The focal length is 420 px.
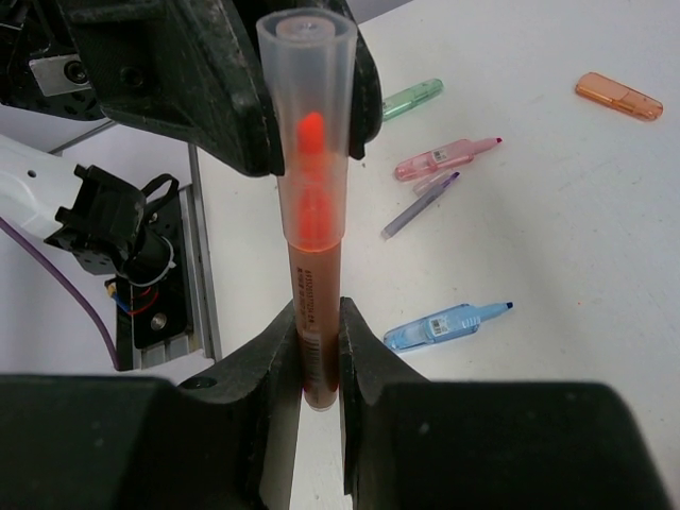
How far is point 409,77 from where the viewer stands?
0.530m

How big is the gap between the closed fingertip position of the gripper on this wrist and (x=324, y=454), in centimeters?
26.1

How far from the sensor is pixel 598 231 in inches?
14.94

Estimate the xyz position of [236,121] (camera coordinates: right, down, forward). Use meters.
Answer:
(-0.016, -0.021, 0.063)

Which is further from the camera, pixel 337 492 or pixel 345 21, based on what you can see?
pixel 337 492

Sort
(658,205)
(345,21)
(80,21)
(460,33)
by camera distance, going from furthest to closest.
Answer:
1. (460,33)
2. (658,205)
3. (80,21)
4. (345,21)

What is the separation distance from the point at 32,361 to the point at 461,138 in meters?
0.579

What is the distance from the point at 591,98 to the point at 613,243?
0.566ft

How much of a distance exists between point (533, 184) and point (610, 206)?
7.1cm

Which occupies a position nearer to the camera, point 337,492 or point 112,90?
point 112,90

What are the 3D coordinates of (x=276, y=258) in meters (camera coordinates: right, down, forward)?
(-0.071, -0.003, 0.465)

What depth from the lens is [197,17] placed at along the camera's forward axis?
2.49 inches

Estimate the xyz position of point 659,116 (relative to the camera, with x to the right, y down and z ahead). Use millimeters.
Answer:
(317, -144, 409)

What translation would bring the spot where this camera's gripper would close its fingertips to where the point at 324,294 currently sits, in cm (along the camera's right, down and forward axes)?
(0.2, -0.8, -4.7)

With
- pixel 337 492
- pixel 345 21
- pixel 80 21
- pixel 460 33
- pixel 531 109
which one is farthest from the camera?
pixel 460 33

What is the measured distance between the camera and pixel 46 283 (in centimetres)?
55.7

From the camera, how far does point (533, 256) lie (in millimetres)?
386

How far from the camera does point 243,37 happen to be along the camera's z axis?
0.063 meters

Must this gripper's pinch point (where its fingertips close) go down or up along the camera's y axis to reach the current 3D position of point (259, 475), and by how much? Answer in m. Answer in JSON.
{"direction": "down", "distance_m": 0.017}

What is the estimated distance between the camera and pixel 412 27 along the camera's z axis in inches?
22.44

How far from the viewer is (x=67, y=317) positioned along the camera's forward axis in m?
0.519

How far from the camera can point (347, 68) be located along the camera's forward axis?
0.064 metres

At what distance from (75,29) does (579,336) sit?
1.250ft

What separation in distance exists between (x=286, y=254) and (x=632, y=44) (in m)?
0.451

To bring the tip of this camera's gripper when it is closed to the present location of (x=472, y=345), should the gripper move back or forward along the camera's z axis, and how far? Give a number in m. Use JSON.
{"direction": "forward", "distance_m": 0.218}

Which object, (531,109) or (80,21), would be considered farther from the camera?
(531,109)

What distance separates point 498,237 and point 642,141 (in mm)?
172
